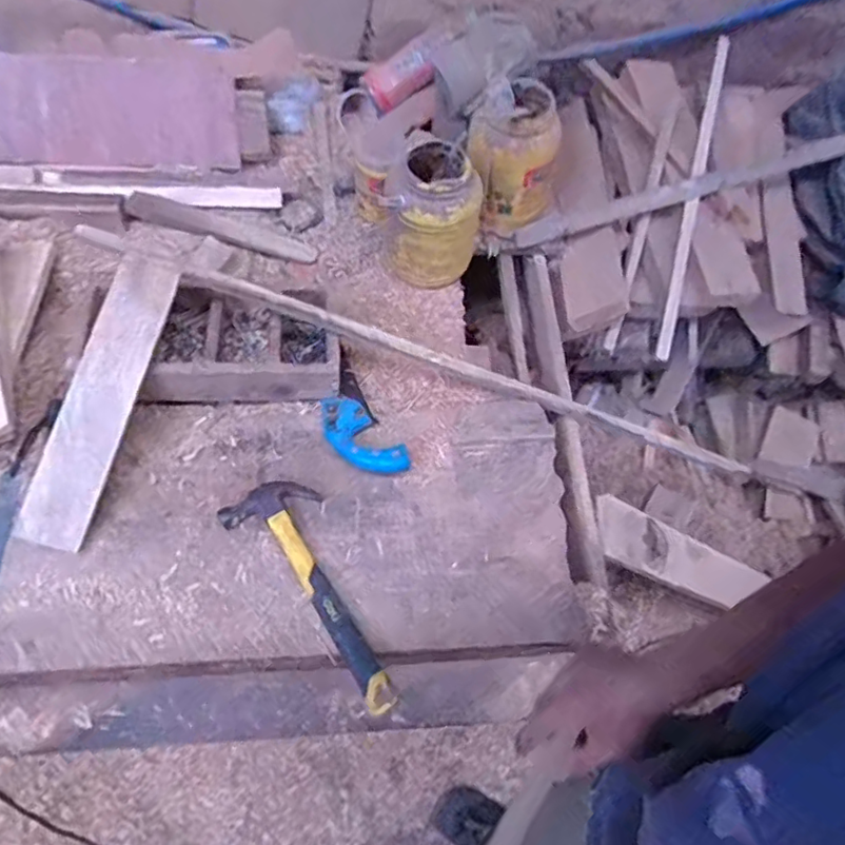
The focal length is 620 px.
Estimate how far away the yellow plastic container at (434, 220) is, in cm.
105.9
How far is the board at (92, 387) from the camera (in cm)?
83.7
